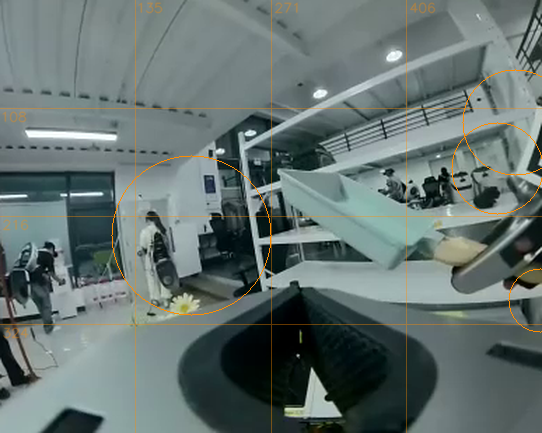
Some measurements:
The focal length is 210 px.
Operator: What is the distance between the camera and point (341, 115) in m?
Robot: 1.42
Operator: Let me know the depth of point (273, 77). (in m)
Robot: 2.16
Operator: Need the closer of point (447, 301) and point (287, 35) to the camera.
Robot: point (447, 301)
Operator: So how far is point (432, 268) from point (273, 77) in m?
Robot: 2.48
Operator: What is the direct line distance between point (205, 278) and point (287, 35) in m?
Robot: 4.21
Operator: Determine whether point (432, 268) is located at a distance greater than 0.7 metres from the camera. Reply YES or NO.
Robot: YES.
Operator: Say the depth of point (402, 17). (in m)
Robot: 1.11
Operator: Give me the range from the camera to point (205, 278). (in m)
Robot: 4.21
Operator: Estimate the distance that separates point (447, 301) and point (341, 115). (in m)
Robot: 1.40
